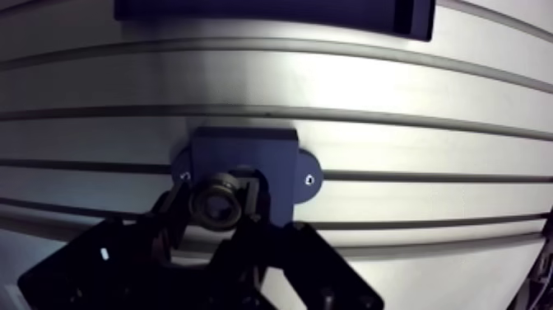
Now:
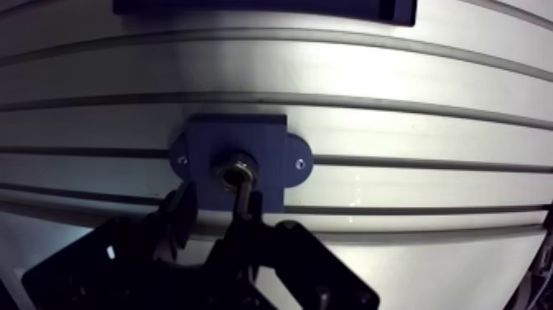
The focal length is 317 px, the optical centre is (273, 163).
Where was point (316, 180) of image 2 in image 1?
[325, 196]
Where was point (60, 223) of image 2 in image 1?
[53, 239]
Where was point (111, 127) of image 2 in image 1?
[108, 140]
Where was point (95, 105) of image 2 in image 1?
[91, 116]
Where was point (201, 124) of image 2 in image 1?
[207, 139]
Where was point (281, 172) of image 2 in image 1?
[291, 188]
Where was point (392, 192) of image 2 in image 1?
[398, 206]
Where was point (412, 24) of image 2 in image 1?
[429, 38]
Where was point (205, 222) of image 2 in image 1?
[207, 239]
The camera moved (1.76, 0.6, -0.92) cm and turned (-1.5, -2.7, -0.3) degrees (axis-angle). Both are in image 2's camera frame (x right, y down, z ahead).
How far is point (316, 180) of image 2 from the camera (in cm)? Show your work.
In image 1: (325, 196)
Lens distortion: small
With the camera's turn undone = (325, 196) rotated by (1.5, 2.7, 0.3) degrees = (340, 188)
Shift in x = 340 - 316 = 24 px
Pixels from centre = 340 - 273 = 67 px
Depth = (focal length · move right - pixels from centre · move ahead) / shift = (317 · 1.76 - 67 · (-0.92)) / 24 = (557.92 - (-61.64)) / 24 = 619.56 / 24 = 25.8 cm
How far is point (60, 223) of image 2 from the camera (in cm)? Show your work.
In image 1: (53, 239)
Lens distortion: too large to triangulate
Depth ≈ 29.0 cm
